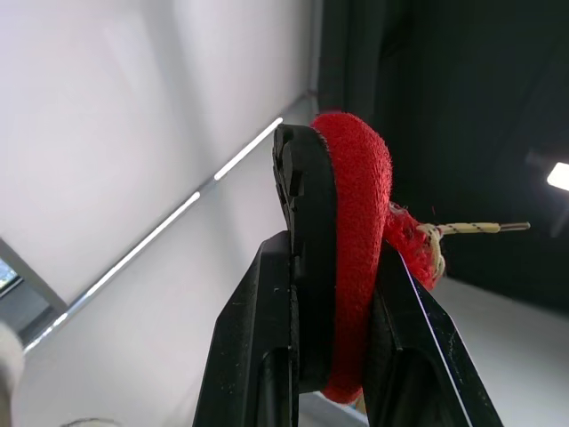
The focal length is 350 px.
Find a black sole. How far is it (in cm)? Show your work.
Location: (303, 169)
Opposite edges: (298, 125), (328, 377)
Apparent span = sqrt((328 - 298)**2 + (377 - 125)**2) = 254 px
Actual span ~ 5.6 cm
Distance from the camera = focal length * actual span / apparent span = 350 * 5.6 / 254 = 7.7 cm
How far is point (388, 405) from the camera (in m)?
0.064
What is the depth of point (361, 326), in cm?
6.8
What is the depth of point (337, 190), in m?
0.071
